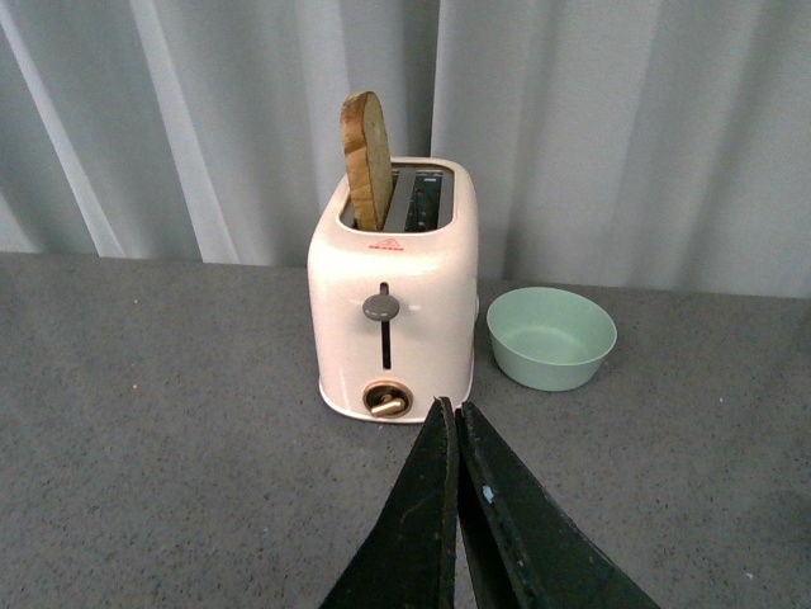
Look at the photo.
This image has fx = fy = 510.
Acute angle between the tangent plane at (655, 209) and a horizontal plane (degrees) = 88 degrees
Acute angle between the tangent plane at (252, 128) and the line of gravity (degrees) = 3 degrees
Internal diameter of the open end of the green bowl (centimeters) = 12.4 cm
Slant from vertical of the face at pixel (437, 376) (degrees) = 1 degree
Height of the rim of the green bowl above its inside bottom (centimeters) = 4.6 cm
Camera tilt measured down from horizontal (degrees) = 33 degrees
